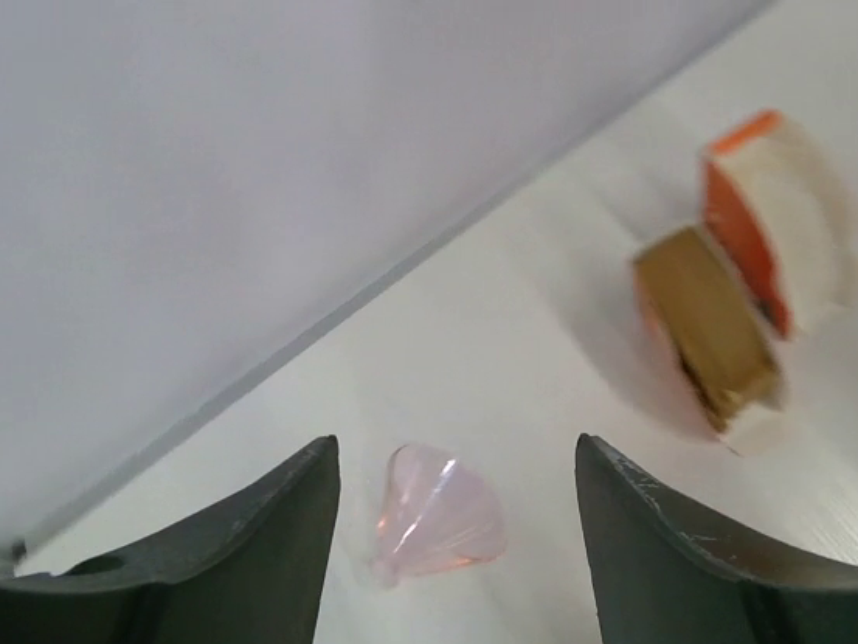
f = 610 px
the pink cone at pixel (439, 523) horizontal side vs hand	left
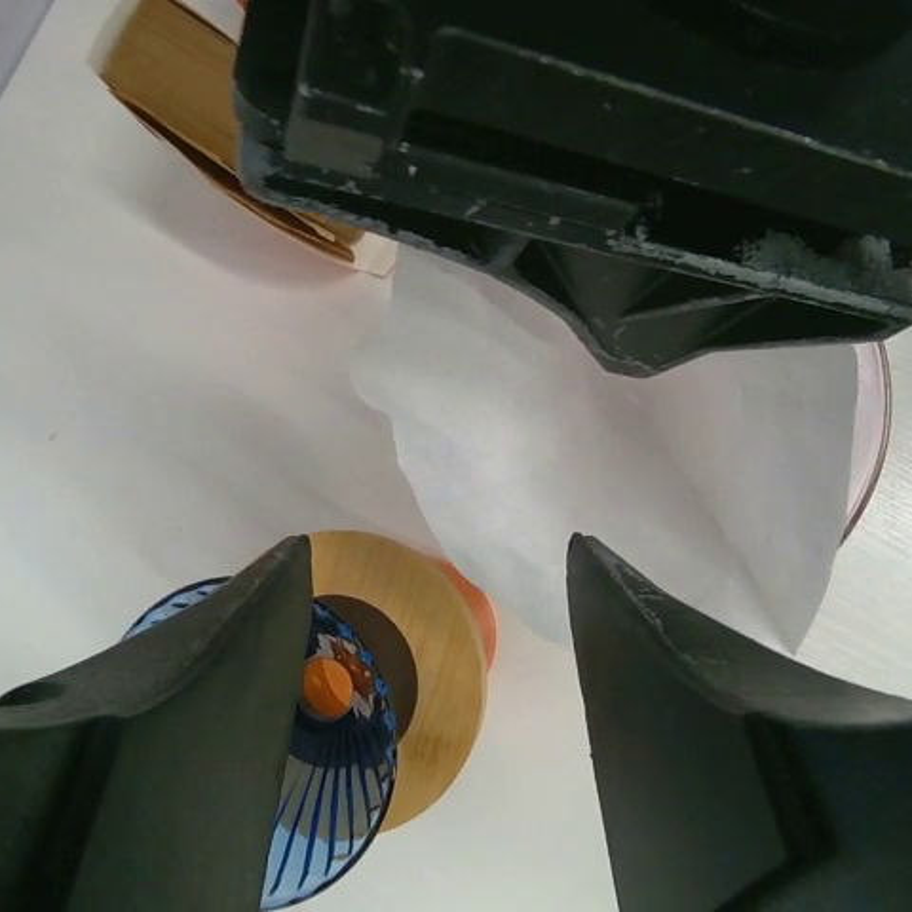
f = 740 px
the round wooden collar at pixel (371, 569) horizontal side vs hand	left
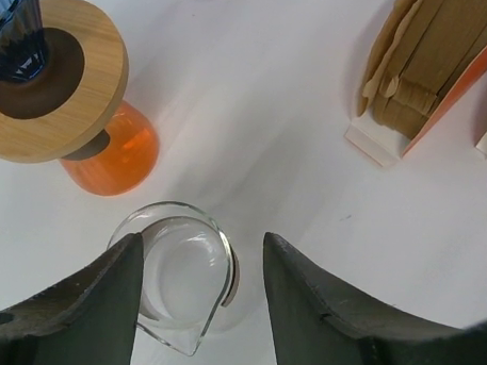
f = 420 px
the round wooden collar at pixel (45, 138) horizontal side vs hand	left
